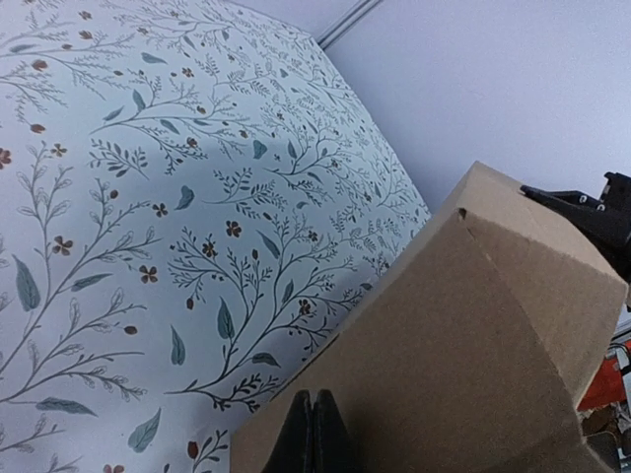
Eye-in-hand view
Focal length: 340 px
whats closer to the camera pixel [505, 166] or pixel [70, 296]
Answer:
pixel [70, 296]
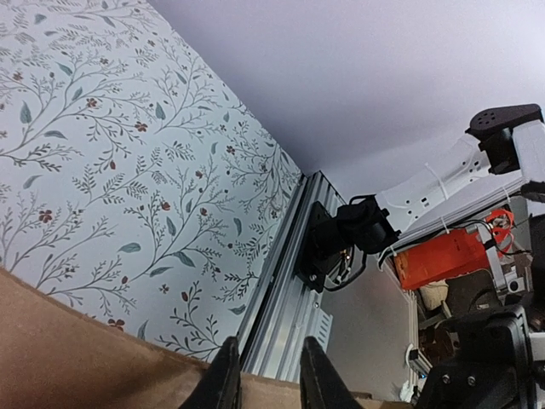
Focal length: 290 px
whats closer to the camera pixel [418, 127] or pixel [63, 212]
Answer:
pixel [63, 212]
